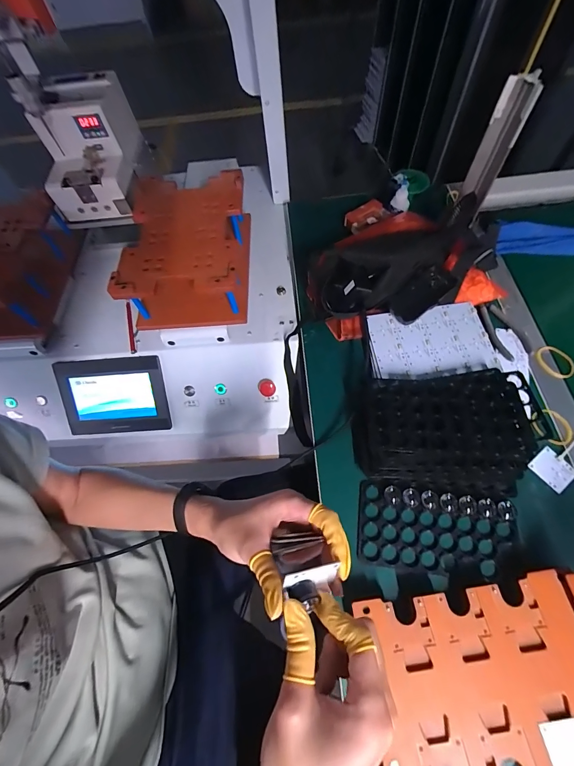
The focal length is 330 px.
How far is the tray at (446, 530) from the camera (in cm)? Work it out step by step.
Opposite edges: (357, 524), (517, 535)
Real size ≈ 20.7 cm
Size in pixels = sqrt((517 - 357)^2 + (535 - 524)^2) = 160 px
Distance from the camera = focal length * real size / size in pixels = 330 * 20.7 / 160 = 42.7 cm
